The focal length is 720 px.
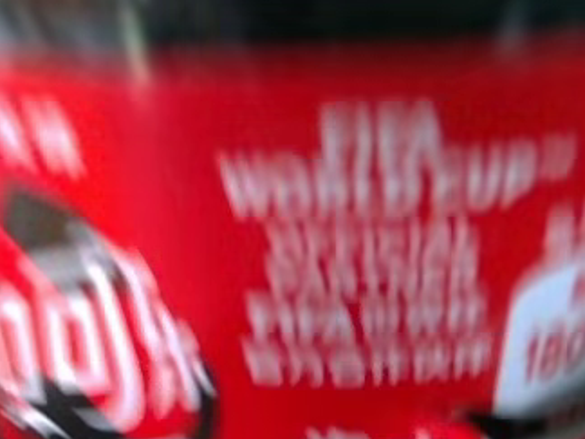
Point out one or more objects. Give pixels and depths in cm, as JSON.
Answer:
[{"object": "red label", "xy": [329, 324], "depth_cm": 4.4}]

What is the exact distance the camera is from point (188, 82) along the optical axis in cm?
3.9

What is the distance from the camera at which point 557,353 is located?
50mm

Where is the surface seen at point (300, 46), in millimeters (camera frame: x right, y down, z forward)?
(0, -9, 38)

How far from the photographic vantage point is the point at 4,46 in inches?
1.63

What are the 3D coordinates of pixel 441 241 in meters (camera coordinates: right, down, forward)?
(0.009, 0.001, 0.043)

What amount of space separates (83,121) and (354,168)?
0.052 feet

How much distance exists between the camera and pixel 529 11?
0.128 feet

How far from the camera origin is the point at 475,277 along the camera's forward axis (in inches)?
1.76

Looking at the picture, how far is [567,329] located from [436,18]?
0.023 meters

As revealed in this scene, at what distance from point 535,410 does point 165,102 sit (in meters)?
0.034

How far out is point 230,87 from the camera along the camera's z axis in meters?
0.039

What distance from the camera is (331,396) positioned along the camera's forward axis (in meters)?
0.046

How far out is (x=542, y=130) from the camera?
0.042 meters
